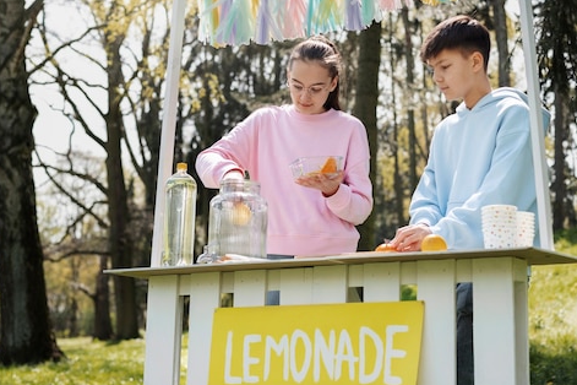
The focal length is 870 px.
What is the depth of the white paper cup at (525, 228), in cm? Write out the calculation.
Opposite edges: (525, 211), (525, 247)
True size ≈ 10.8 cm
Size in the image = 247 - 211 = 36 px
Depth = focal length * true size / size in the image = 870 * 10.8 / 36 = 261.0 cm
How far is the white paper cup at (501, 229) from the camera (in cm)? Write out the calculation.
Opposite edges: (498, 204), (498, 248)
True size ≈ 12.9 cm
Size in the image = 248 - 204 = 44 px
Depth = focal length * true size / size in the image = 870 * 12.9 / 44 = 255.1 cm
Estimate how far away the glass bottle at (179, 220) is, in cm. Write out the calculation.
Opposite edges: (182, 162), (176, 266)
True size ≈ 37.9 cm
Size in the image = sqrt((182 - 176)^2 + (266 - 162)^2) = 104 px
Depth = focal length * true size / size in the image = 870 * 37.9 / 104 = 317.0 cm
